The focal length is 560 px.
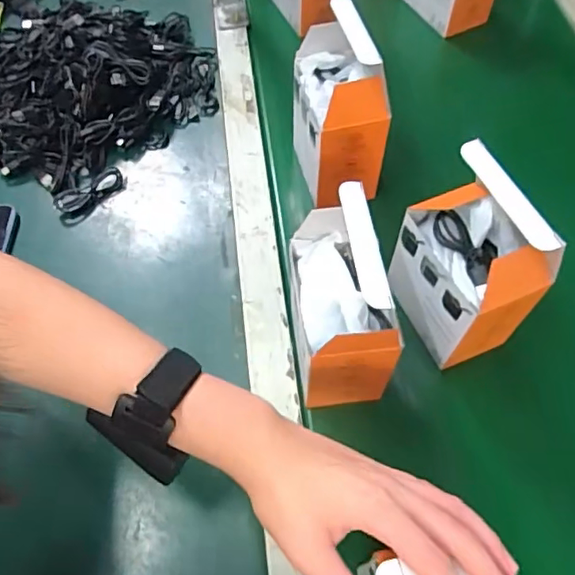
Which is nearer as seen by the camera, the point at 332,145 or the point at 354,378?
the point at 354,378

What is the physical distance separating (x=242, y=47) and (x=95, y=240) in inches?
13.08

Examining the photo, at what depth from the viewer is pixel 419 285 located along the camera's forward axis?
0.454 metres

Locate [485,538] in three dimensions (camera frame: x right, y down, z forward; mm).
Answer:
(105, 134, 308)

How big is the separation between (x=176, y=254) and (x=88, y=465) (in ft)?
0.688

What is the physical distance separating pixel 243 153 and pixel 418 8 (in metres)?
0.328

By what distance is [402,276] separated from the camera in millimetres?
470

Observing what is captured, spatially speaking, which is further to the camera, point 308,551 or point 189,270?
point 189,270

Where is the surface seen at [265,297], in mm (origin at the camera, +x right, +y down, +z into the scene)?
(-21, 9, 508)

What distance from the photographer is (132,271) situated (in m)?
0.531

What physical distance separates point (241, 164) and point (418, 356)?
0.889 feet

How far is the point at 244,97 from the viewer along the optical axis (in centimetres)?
64.6

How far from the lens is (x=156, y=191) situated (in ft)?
1.900

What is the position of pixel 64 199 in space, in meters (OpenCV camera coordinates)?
(-0.232, -0.091, 0.561)

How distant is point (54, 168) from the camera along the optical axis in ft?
1.909

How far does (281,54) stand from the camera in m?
0.754

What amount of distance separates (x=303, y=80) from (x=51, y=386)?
363 mm

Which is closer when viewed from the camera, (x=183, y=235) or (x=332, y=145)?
(x=332, y=145)

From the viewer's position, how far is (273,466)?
1.014 ft

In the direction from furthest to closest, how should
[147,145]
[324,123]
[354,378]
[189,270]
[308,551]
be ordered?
[147,145] → [189,270] → [324,123] → [354,378] → [308,551]

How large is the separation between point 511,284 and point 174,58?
0.486 meters

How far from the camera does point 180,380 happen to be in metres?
0.312

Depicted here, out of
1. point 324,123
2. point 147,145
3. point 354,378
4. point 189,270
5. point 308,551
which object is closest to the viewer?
point 308,551
